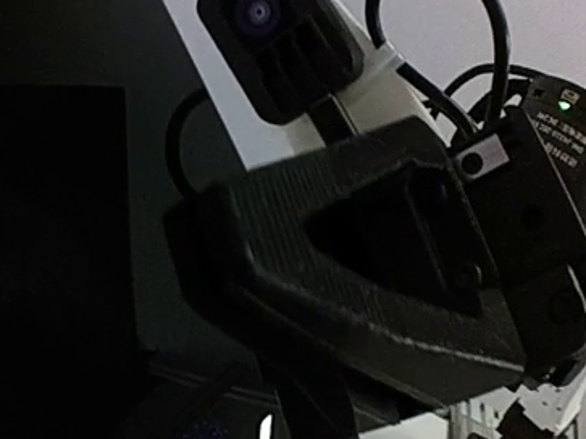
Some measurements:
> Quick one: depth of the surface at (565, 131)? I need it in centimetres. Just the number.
19.0
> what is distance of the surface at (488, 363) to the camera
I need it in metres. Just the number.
0.101
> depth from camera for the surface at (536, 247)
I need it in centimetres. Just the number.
12.2
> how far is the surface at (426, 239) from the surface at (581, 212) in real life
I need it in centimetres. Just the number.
10.4
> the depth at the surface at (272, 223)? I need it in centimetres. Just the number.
7.6
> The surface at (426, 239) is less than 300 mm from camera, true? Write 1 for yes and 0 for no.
1
